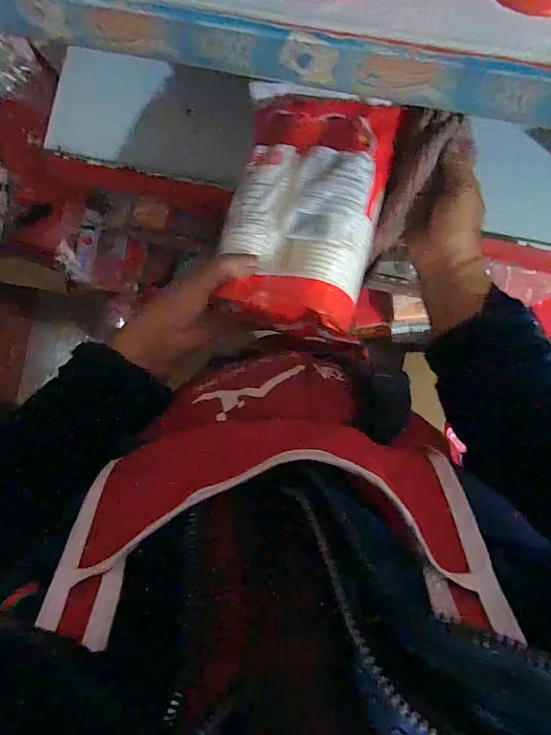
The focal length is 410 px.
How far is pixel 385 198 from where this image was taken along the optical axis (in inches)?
15.97

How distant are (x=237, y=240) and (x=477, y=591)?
1.040 feet

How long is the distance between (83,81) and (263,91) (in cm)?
31.6

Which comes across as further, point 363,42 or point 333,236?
point 333,236

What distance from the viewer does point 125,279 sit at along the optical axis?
97.3cm

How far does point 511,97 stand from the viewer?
280 mm

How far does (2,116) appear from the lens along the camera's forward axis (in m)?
0.780

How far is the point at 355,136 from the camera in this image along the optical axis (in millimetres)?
390

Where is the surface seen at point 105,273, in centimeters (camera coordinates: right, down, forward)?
(-38.9, -21.4, 94.3)

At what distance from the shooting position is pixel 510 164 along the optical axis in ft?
1.962

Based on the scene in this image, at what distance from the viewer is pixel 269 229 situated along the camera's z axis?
1.224 ft

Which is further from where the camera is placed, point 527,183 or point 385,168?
point 527,183

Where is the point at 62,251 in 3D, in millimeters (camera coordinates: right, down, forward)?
(-450, -245, 870)

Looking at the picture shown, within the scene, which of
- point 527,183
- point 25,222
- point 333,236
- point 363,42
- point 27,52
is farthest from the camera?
point 25,222

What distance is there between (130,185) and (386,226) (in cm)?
72.8

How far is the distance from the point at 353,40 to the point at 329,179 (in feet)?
0.360

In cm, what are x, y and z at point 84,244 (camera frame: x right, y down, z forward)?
(-41.5, -26.6, 89.5)

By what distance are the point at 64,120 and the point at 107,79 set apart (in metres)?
0.083

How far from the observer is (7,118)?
0.782 metres

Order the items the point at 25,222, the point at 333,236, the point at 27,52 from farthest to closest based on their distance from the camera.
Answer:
the point at 25,222
the point at 27,52
the point at 333,236

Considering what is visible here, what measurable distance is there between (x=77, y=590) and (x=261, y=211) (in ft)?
1.058

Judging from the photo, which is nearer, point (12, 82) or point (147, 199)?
point (12, 82)

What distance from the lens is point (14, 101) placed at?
761mm
